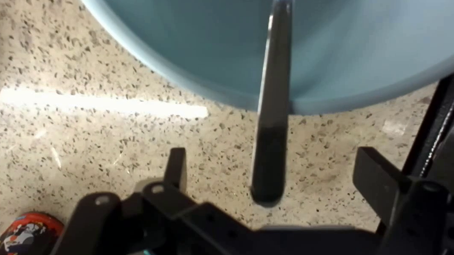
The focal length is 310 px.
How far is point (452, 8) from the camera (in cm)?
11.1
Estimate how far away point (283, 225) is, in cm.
26.3
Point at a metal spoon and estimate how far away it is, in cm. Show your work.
Position in the image: (276, 81)
Opposite edges: (260, 89), (289, 92)
Size in pixels = sqrt((289 - 260)^2 + (92 - 89)^2) = 29 px
Physical size ≈ 1.1 cm
Distance from the camera = focal length * physical size / size in pixels = 310 * 1.1 / 29 = 11.8 cm
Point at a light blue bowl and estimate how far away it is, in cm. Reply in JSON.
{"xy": [195, 39], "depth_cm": 14.4}
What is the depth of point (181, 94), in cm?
21.3
